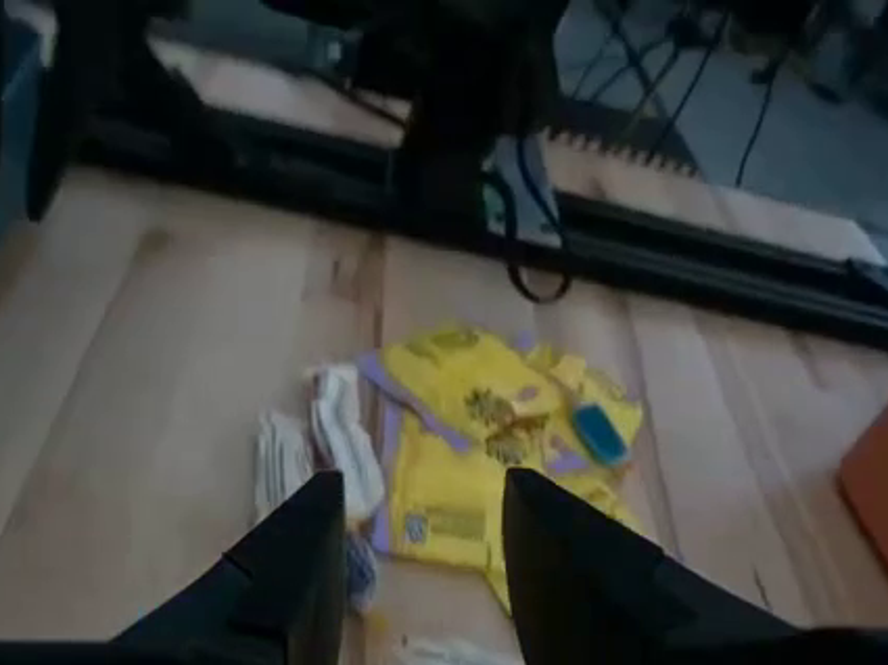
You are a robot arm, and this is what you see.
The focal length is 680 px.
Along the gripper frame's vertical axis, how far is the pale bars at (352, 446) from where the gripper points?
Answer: down 7.2 cm
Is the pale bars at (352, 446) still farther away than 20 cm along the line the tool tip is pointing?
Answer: no
